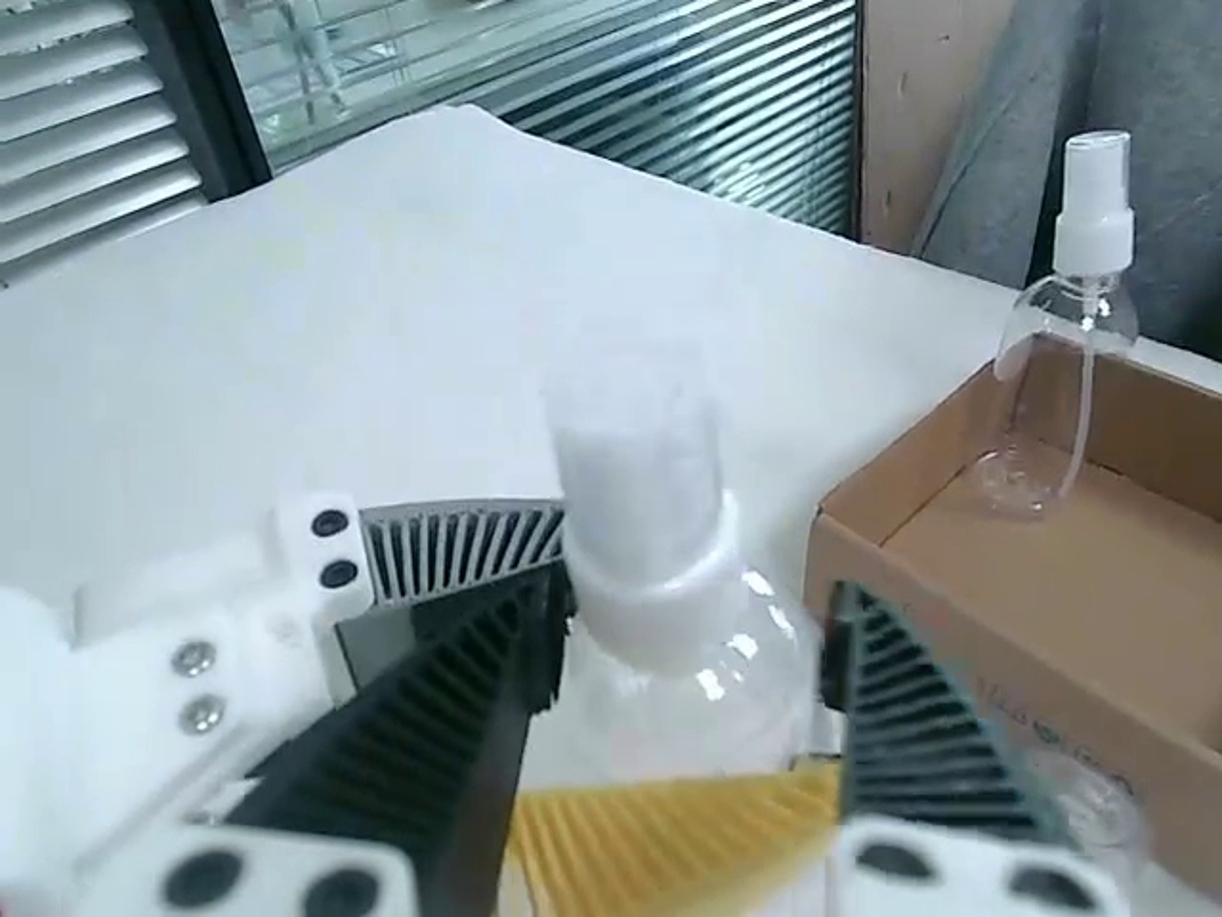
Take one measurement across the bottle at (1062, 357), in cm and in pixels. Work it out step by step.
True size ~ 14.5 cm
Edges: (1010, 514), (1128, 162)
Size in pixels = sqrt((1128 - 1010)**2 + (514 - 162)**2) = 371 px
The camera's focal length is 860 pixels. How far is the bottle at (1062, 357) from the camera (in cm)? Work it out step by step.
Depth = focal length * true size / size in pixels = 860 * 14.5 / 371 = 33.6 cm
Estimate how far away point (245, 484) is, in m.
0.41
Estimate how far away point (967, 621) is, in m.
0.26
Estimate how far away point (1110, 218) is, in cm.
29.5
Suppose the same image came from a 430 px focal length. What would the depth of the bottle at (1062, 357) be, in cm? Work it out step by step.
Depth = focal length * true size / size in pixels = 430 * 14.5 / 371 = 16.8 cm
